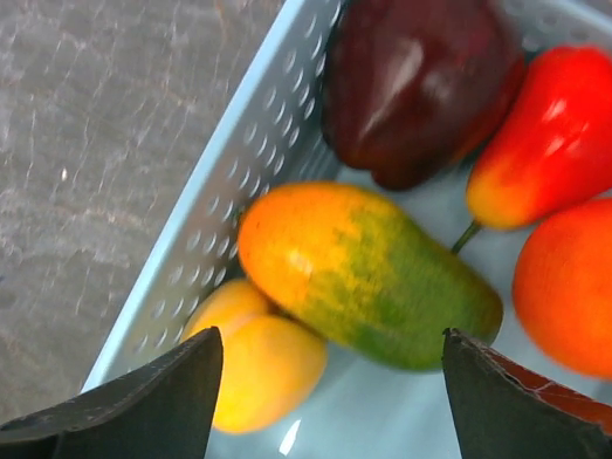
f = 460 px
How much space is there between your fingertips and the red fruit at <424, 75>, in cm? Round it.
10 centimetres.
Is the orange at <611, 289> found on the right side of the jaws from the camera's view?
Yes.
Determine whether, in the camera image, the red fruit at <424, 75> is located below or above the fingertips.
Above.
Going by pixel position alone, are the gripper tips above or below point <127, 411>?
Above.
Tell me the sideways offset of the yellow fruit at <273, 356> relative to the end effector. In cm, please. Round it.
Left 2 centimetres.
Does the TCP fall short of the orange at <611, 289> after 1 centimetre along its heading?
Yes.
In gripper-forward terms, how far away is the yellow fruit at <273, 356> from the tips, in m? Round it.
0.01 metres.
